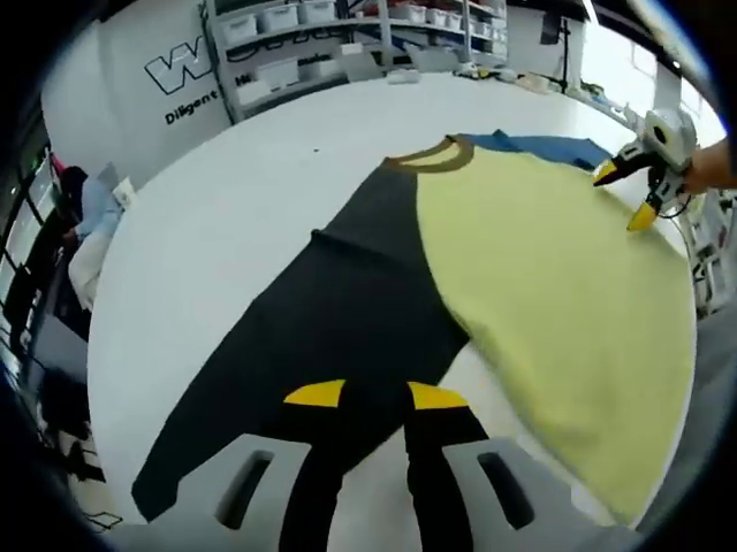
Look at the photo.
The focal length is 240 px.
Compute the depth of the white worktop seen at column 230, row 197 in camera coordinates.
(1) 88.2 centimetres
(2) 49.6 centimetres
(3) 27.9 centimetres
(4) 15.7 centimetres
(3)
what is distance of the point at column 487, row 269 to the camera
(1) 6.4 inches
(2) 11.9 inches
(1)
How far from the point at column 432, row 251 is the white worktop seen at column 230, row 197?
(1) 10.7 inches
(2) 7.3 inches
(1)
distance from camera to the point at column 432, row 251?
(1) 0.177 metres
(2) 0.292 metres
(1)
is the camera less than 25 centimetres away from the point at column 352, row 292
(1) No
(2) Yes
(2)
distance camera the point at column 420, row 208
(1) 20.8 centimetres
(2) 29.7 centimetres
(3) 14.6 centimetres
(1)
